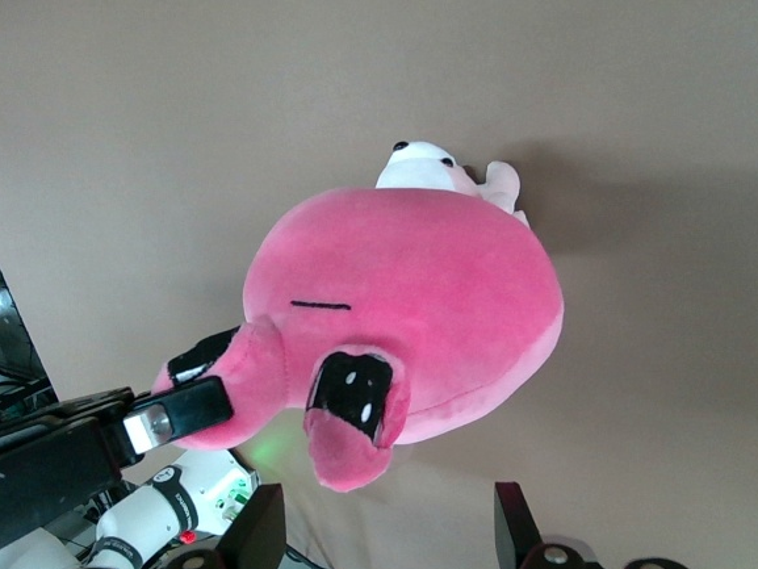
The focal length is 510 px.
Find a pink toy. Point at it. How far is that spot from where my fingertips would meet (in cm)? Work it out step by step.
Where the fingertips would meet: pixel (388, 502), depth ≈ 16.4 cm
Pink toy: pixel (402, 305), depth ≈ 23.0 cm
Forward = object depth − fingertip depth = 23.0 − 16.4 = 6.6 cm
Right of the fingertips ≈ 0.2 cm
Down from the fingertips ≈ -6.5 cm
Straight-line distance = √(forward² + right² + down²) = √(6.6² + 0.2² + (-6.5)²) = 9.3 cm
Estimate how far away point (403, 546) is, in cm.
87.2
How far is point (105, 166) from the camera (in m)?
0.870
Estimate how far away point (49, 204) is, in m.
1.014
